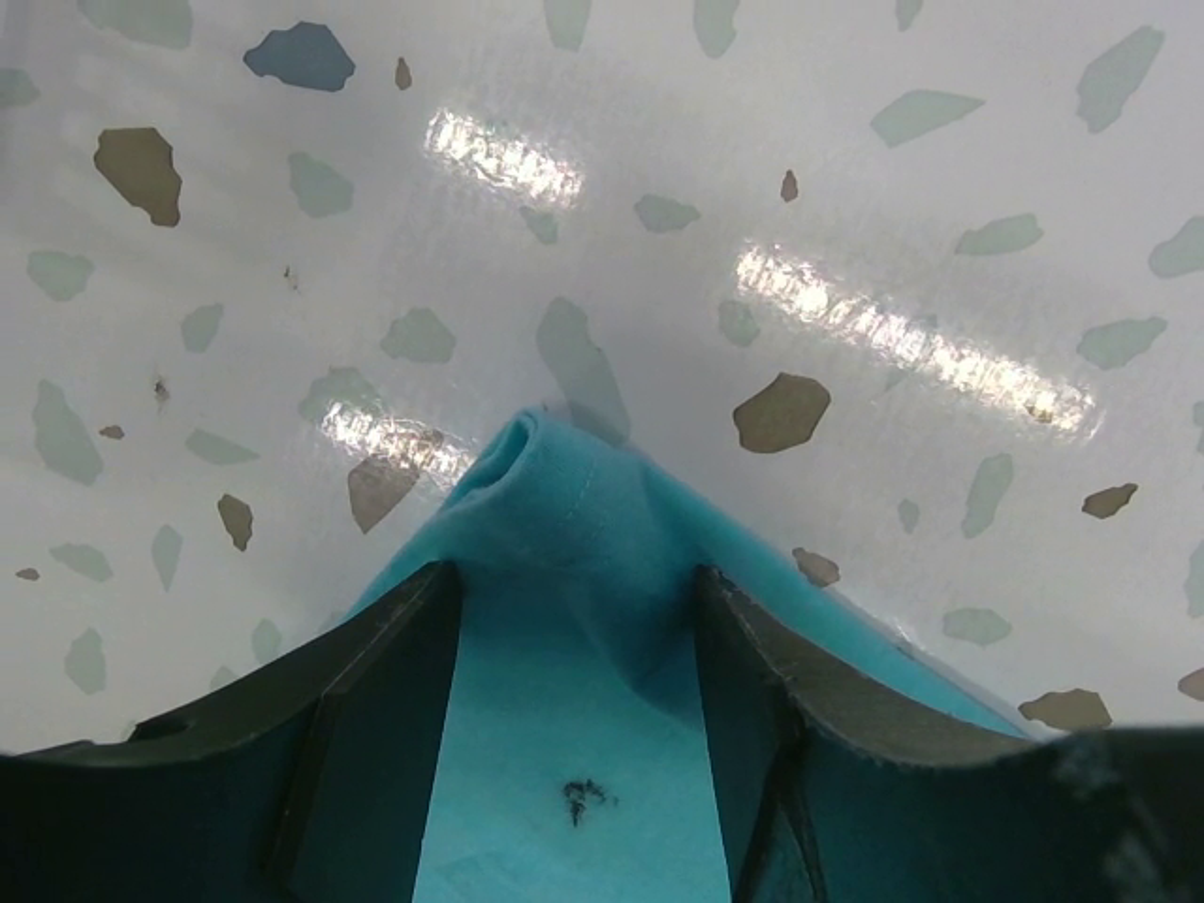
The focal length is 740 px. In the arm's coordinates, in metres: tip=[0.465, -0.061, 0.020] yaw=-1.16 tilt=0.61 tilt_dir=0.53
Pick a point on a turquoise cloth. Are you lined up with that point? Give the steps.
Turquoise cloth: at (574, 540)
Where the gripper would land if lowered straight down: (573, 578)
Error right in the image ≈ 0.000 m
Error up in the image ≈ 0.011 m
Image right, in the arm's axes = (cos(yaw), sin(yaw)) = (cos(-1.16), sin(-1.16)) = (0.399, -0.917)
Image up, in the arm's axes = (-sin(yaw), cos(yaw)) = (0.917, 0.399)
Move = error right · image right + error up · image up = 0.000 · (0.399, -0.917) + 0.011 · (0.917, 0.399) = (0.010, 0.004) m
New position = tip + move = (0.465, -0.061) + (0.010, 0.004) = (0.475, -0.057) m
Distance to move = √(0.010² + 0.004²) = 0.011 m
Lined up (within 0.02 m)? 0.011 < 0.02, so yes
